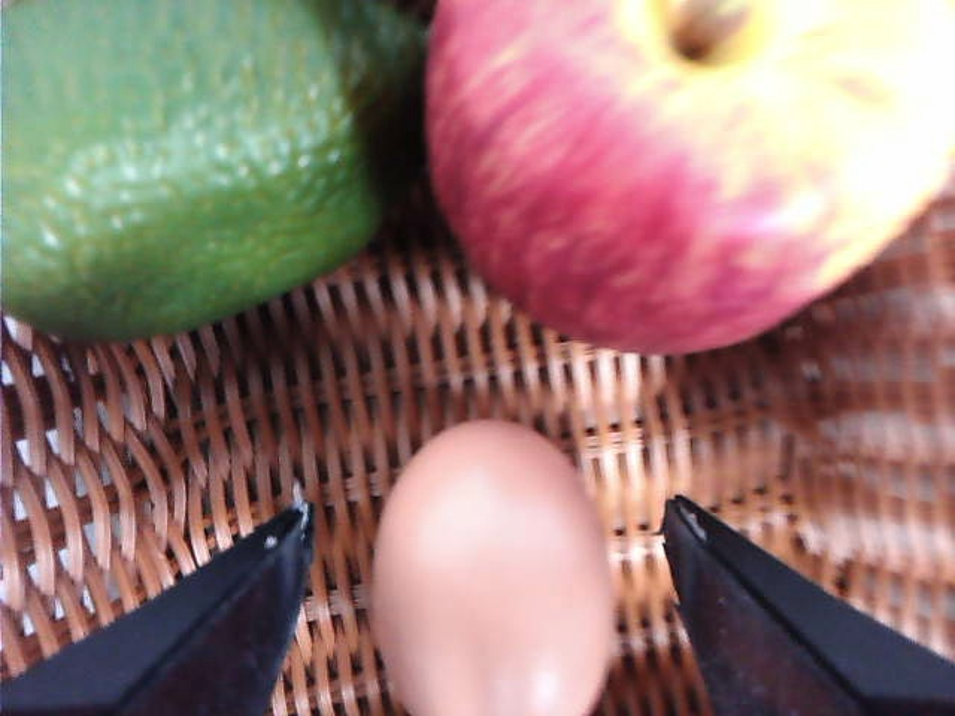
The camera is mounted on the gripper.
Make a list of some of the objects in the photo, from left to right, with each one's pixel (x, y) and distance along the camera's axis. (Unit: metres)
1. green avocado: [169, 166]; 0.091 m
2. brown egg: [493, 591]; 0.108 m
3. red yellow apple: [634, 175]; 0.071 m
4. brown wicker basket: [827, 437]; 0.132 m

